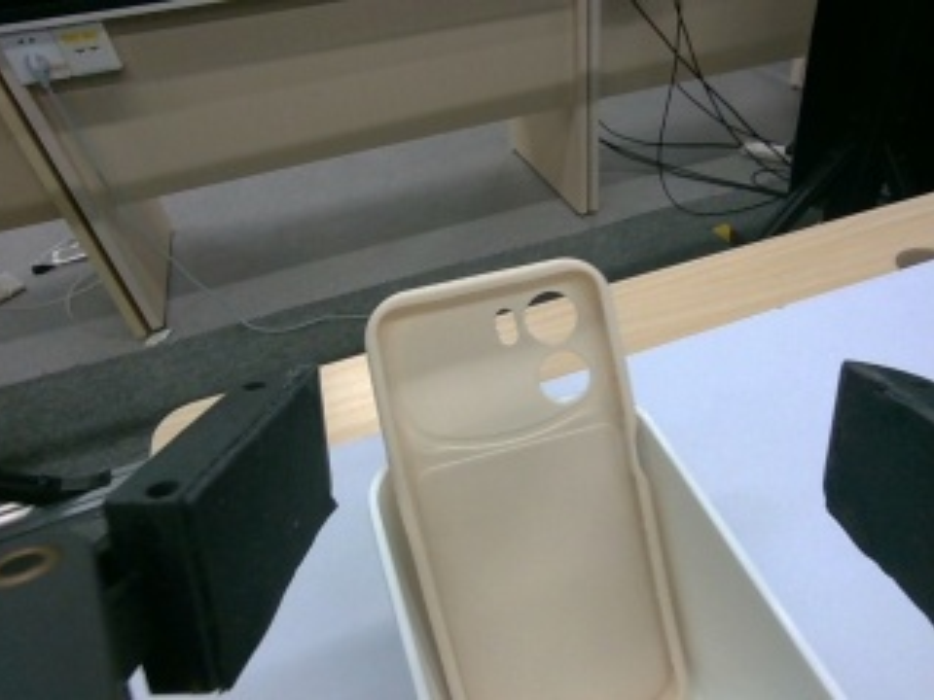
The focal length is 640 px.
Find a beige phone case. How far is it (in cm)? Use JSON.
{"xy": [518, 479], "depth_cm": 22.2}
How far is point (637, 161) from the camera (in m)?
2.064
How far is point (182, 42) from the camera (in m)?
1.328
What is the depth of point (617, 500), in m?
0.227
